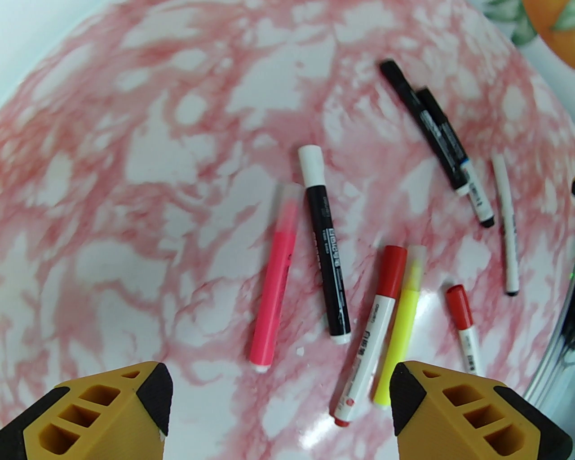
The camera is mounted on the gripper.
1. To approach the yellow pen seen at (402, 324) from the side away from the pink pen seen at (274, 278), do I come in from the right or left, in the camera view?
right
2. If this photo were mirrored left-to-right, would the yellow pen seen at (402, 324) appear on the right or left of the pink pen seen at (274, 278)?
left
